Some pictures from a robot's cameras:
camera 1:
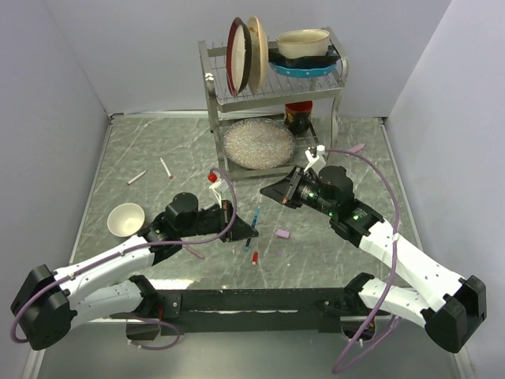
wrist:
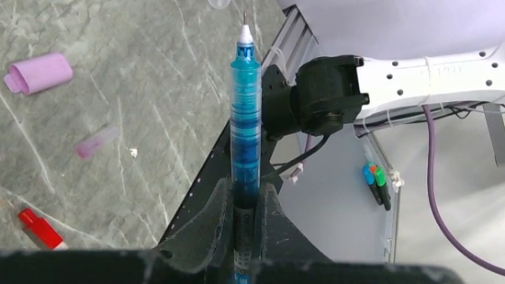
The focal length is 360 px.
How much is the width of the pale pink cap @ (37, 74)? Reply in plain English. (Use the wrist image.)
Side to side, the width of the pale pink cap @ (37, 74) is about 2.5 cm.
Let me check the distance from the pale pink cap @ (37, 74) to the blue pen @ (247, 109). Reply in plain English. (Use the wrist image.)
Taking depth into account, the pale pink cap @ (37, 74) and the blue pen @ (247, 109) are 23.4 cm apart.
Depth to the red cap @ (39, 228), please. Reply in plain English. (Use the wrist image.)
The red cap @ (39, 228) lies at roughly 25.4 cm from the camera.
